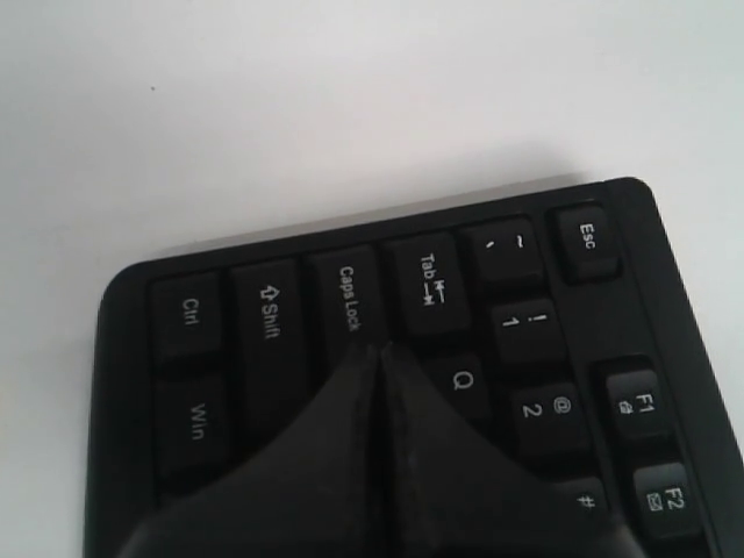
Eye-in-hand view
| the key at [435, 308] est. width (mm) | 15 |
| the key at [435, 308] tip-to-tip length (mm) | 24 |
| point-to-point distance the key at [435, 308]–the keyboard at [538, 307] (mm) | 23 |
